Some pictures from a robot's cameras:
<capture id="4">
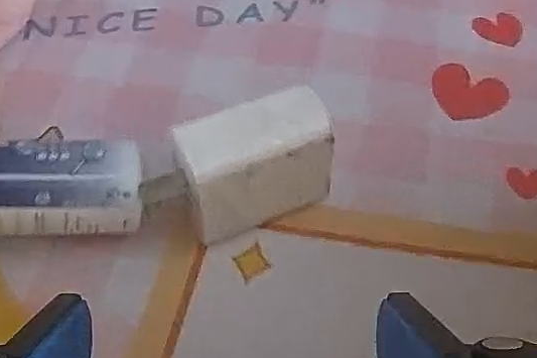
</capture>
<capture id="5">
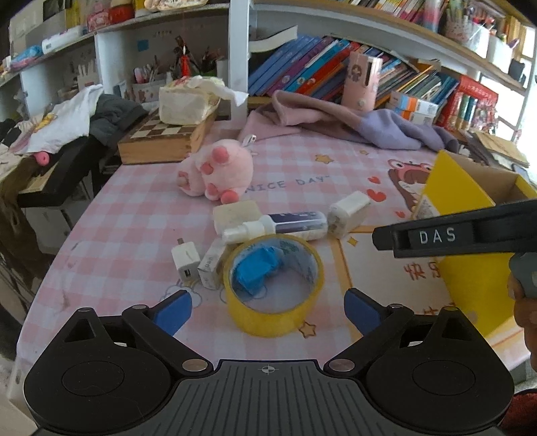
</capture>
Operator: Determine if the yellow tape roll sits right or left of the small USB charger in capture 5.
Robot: right
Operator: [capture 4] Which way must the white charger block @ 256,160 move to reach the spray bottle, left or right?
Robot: left
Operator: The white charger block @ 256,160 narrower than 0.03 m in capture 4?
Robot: nope
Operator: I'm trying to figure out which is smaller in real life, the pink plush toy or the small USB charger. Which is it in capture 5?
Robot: the small USB charger
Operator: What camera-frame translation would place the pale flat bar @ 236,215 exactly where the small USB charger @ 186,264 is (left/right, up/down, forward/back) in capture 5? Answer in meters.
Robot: left: 0.043 m, down: 0.049 m, back: 0.050 m
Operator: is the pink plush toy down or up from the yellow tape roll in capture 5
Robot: up
